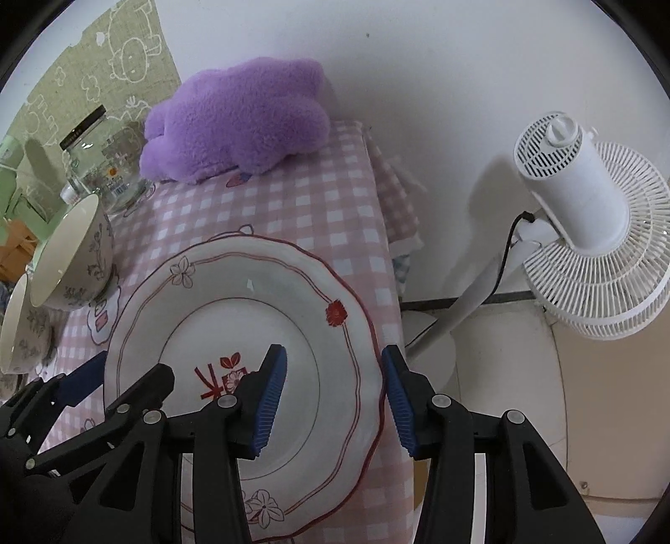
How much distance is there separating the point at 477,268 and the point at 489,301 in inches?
14.17

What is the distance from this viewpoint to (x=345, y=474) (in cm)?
8.9

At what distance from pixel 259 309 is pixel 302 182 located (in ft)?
0.408

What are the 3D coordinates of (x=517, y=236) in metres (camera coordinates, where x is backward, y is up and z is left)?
(-0.256, 0.063, -0.229)

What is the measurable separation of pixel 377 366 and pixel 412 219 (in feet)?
0.930

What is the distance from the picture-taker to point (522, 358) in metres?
0.775

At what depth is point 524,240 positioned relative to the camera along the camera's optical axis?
25.4 centimetres

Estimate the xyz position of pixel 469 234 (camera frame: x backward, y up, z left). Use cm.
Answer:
(-49.3, 11.3, -29.3)

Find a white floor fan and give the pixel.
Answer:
[586, 234]

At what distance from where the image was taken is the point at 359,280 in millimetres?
166

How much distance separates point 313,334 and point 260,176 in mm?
172

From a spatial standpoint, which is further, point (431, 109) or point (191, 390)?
point (431, 109)

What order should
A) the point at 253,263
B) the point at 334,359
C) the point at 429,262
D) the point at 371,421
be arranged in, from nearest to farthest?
the point at 371,421 < the point at 334,359 < the point at 253,263 < the point at 429,262

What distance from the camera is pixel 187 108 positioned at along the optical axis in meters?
0.173

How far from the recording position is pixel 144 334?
0.139m

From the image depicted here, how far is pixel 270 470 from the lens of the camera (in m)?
0.111

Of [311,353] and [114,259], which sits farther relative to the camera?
[114,259]

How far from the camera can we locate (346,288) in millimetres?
130
